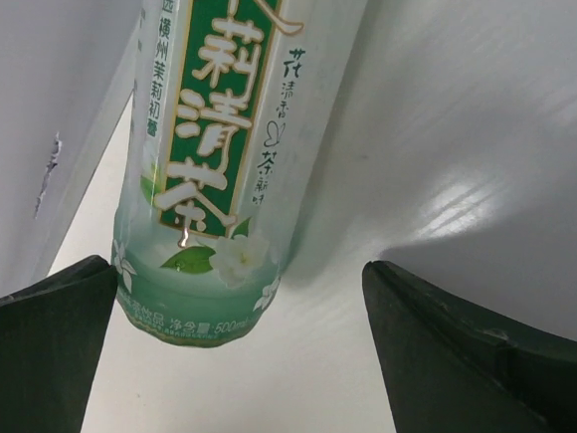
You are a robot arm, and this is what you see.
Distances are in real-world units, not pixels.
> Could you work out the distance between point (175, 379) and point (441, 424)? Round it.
approx. 19 centimetres
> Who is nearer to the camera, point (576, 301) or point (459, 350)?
point (459, 350)
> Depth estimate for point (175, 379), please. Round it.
approx. 25 centimetres
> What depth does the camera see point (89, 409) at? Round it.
approx. 34 centimetres
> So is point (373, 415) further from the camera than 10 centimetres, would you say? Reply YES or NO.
YES
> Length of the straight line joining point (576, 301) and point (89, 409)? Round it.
approx. 36 centimetres
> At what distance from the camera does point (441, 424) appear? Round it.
approx. 10 centimetres
